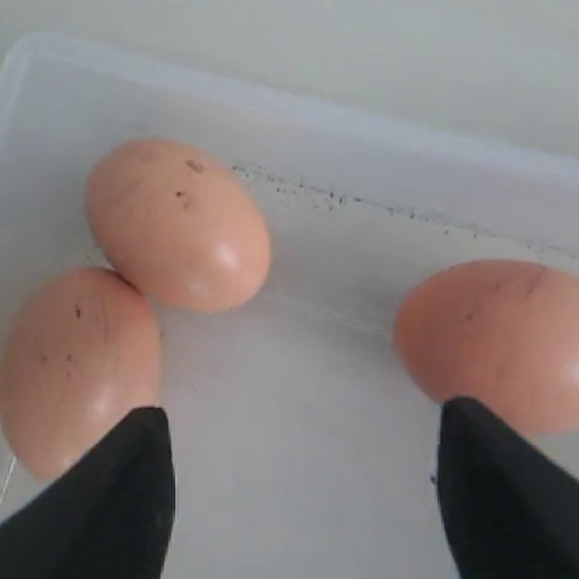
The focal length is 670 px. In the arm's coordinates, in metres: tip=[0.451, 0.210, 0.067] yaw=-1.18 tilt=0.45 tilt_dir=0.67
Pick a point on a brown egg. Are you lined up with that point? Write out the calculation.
Brown egg: at (517, 336)
Where the gripper would land: (332, 398)
Error right in the picture ~ 0.045 m
Error up in the picture ~ 0.022 m
Picture right, in the arm's axes = (cos(yaw), sin(yaw)) = (cos(-1.18), sin(-1.18)) = (0.381, -0.925)
Picture up, in the arm's axes = (-sin(yaw), cos(yaw)) = (0.925, 0.381)
Move = error right * picture right + error up * picture up = 0.045 * (0.381, -0.925) + 0.022 * (0.925, 0.381) = (0.037, -0.033) m
Goal = tip + move = (0.451, 0.210) + (0.037, -0.033) = (0.488, 0.177) m
Length of the move = sqrt(0.037**2 + (-0.033)**2) = 0.050 m
Lined up (within 0.02 m)? 0.050 >= 0.02, so no
